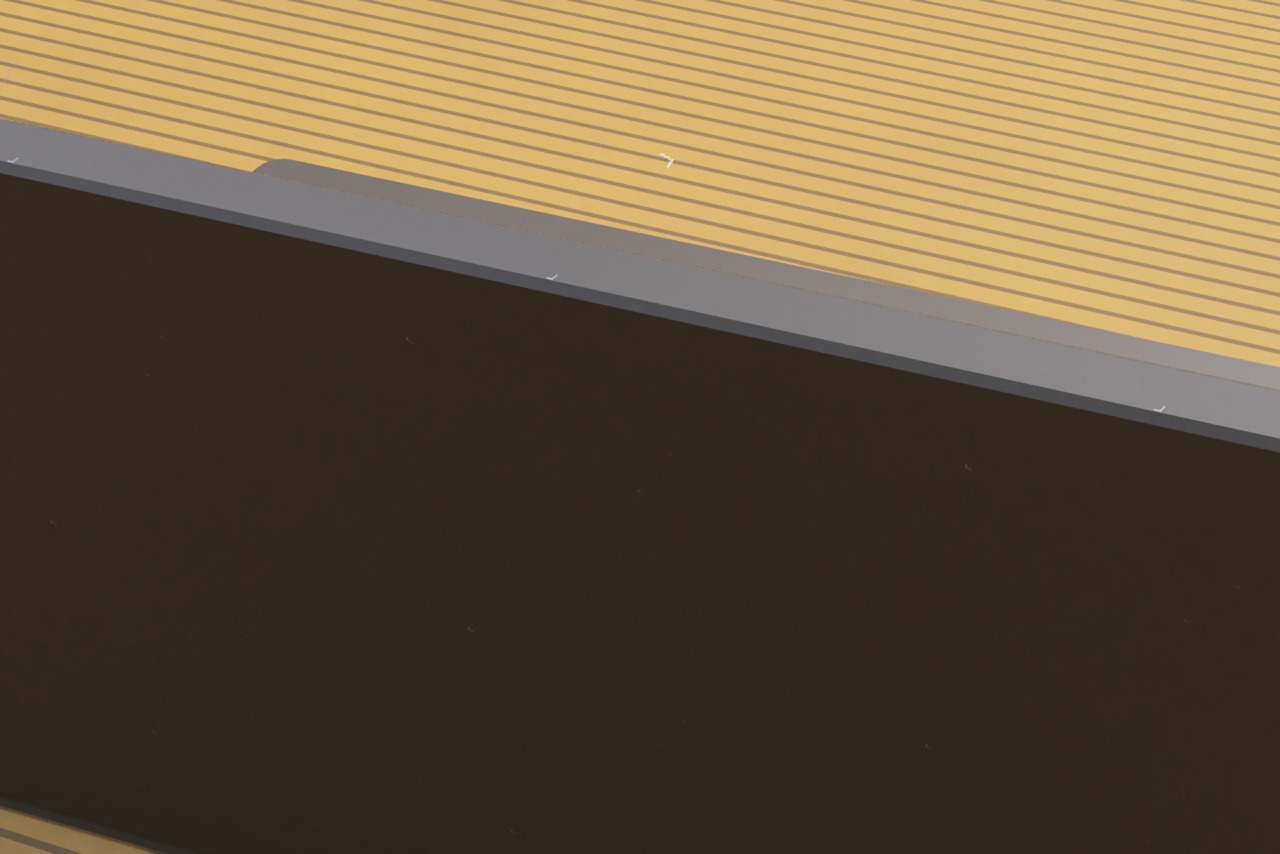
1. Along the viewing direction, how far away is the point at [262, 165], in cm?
58 cm
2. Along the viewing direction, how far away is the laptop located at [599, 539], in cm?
27 cm
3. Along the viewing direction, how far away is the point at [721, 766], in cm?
31 cm
